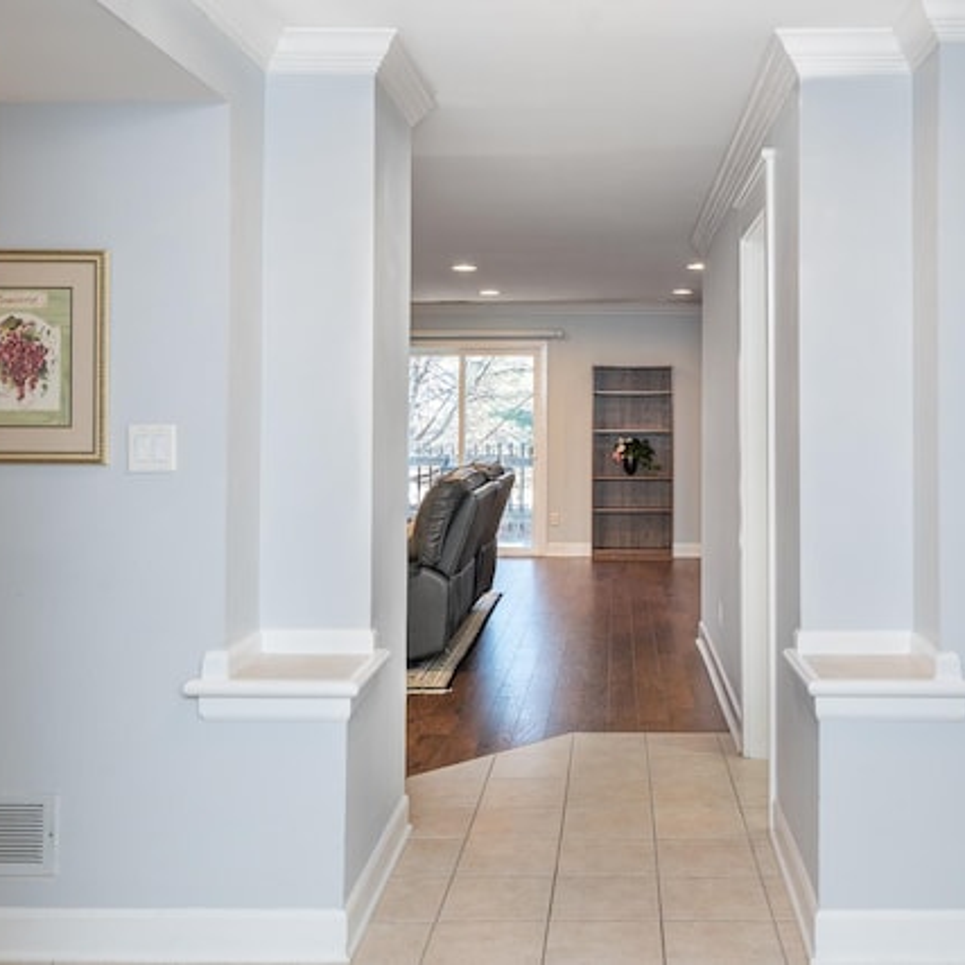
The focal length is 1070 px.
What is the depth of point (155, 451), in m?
2.50
